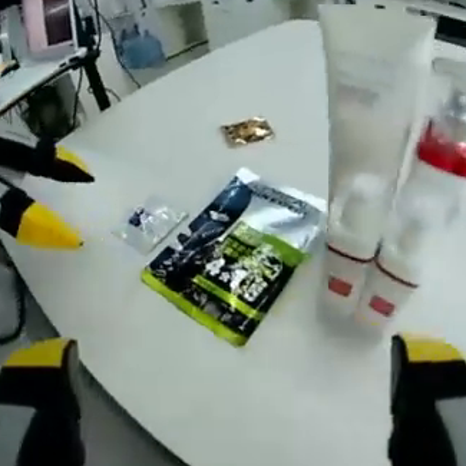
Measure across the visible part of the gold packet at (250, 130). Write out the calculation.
Actual span ≈ 6.3 cm
Endpoints: (226, 137), (270, 125)
Apparent span = sqrt((270 - 226)^2 + (137 - 125)^2) = 46 px
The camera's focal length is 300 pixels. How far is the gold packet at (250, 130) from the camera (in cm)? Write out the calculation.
Depth = focal length * actual span / apparent span = 300 * 6.3 / 46 = 41.1 cm
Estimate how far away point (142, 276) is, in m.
0.25
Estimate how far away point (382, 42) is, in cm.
11.6
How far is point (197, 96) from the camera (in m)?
0.52
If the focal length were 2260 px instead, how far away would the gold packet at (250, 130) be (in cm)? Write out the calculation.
Depth = focal length * actual span / apparent span = 2260 * 6.3 / 46 = 309.5 cm
